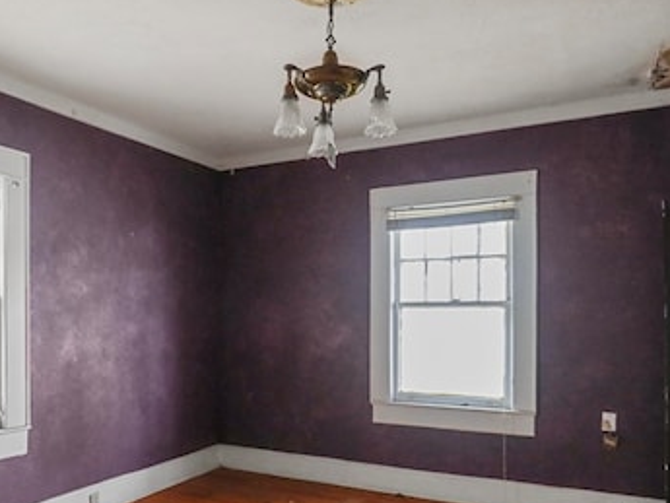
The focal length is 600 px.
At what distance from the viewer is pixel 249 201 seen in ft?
16.9

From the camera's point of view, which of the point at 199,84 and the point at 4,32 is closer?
the point at 4,32

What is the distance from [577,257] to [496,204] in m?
0.63

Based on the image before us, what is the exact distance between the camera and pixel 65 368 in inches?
142

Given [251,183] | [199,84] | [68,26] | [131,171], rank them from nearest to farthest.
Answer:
[68,26], [199,84], [131,171], [251,183]

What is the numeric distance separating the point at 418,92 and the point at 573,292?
1643 millimetres

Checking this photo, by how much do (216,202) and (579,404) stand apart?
3257 mm

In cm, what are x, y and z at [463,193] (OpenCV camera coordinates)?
(88, -39, 437)

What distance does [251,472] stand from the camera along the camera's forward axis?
4.84 metres

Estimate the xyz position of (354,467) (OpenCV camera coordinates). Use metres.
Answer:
(0.15, 1.68, 4.52)

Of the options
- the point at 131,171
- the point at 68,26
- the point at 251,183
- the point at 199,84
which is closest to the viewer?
the point at 68,26

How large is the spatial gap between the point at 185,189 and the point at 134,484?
92.4 inches

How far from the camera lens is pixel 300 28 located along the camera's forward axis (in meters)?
2.93

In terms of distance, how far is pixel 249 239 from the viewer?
5.10 meters

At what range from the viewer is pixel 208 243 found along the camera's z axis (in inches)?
201

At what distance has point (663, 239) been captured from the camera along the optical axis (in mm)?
3842

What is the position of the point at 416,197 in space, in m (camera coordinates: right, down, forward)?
(0.58, -0.38, 4.50)

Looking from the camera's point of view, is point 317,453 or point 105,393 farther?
point 317,453

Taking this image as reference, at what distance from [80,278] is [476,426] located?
288 centimetres

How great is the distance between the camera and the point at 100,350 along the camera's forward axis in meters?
3.89

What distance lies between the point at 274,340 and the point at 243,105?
195 centimetres

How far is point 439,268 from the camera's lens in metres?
4.48

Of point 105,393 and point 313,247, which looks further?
point 313,247
